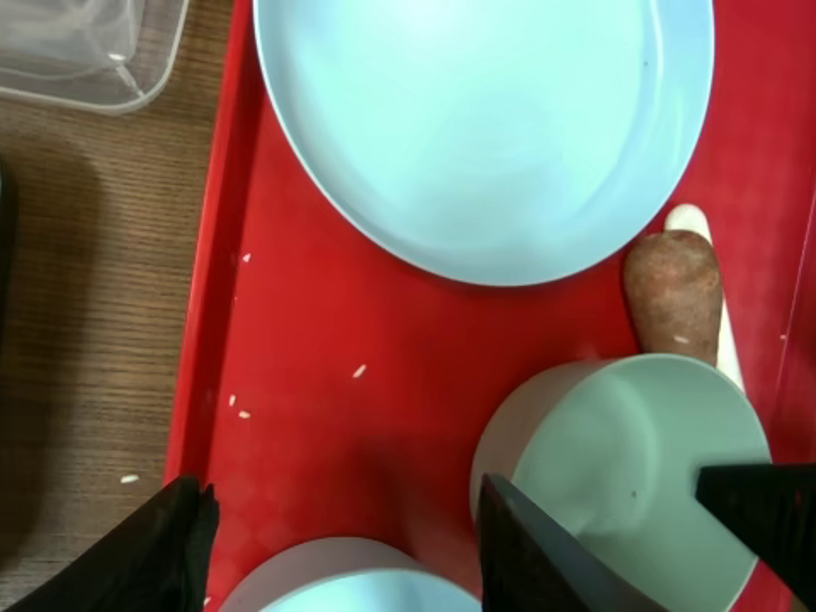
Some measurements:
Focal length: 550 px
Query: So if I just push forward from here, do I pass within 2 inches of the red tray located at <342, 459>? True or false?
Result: false
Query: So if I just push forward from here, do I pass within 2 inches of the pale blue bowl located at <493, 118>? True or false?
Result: false
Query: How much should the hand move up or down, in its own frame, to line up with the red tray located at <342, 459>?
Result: 3.0 inches down
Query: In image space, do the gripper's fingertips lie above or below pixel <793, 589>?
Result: above
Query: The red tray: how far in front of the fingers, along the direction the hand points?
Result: 3.8 inches
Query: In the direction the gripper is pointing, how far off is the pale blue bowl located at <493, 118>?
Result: 6.2 inches
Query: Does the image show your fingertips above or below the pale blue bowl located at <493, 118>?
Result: below
